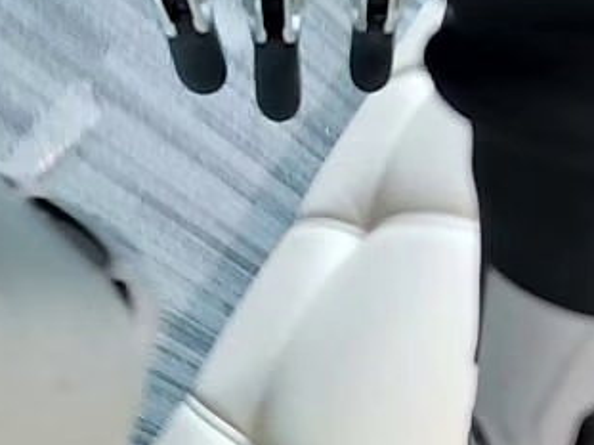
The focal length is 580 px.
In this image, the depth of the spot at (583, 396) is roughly 2.8 in.
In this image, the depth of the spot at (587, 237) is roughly 2.4 in.
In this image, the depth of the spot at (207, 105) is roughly 26.4 in.
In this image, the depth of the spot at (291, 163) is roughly 28.2 in.
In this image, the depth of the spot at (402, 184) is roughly 17.3 in.
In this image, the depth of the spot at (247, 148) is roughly 27.2 in.
